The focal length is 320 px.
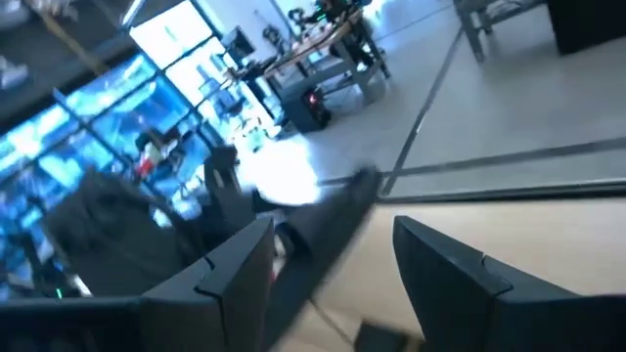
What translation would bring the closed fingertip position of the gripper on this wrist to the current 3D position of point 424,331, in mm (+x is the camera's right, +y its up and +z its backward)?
(20, -24, 23)

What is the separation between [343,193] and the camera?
0.380 m

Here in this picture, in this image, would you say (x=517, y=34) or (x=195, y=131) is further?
(x=195, y=131)

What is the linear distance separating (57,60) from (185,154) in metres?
1.877

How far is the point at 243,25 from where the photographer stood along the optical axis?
4.513 meters

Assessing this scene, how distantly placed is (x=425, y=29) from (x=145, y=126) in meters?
4.146

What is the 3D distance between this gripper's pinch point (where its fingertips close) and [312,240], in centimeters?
21.8

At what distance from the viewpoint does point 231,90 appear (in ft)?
15.516

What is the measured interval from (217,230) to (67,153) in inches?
183.42

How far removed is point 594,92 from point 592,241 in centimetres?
218.0

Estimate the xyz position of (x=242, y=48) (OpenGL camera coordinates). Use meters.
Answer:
(-1.010, 1.850, -4.559)

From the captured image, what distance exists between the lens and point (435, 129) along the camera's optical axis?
2.557 m

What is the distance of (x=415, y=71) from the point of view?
142.31 inches

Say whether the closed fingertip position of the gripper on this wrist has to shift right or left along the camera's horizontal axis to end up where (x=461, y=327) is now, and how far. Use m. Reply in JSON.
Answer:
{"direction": "right", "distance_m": 0.022}

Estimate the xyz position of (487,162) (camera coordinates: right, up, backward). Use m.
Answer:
(1.099, 0.084, -1.966)

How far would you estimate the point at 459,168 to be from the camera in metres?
2.072

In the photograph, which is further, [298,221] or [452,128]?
[452,128]

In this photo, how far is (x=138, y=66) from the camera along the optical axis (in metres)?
4.363

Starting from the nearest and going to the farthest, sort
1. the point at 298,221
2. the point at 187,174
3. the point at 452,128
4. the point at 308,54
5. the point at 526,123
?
the point at 298,221 < the point at 526,123 < the point at 452,128 < the point at 308,54 < the point at 187,174

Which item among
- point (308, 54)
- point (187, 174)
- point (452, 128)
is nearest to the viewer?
point (452, 128)

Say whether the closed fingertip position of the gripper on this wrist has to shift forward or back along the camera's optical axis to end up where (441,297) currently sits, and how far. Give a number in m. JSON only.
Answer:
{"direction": "back", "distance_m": 0.033}

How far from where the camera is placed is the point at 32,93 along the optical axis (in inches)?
147.33

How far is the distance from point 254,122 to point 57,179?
2.597 meters

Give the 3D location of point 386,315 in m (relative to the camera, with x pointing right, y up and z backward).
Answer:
(0.130, -0.241, -0.546)

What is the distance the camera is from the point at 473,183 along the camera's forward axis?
191.1cm

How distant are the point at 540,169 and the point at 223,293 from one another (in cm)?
207.5

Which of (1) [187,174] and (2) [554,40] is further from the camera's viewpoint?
(1) [187,174]
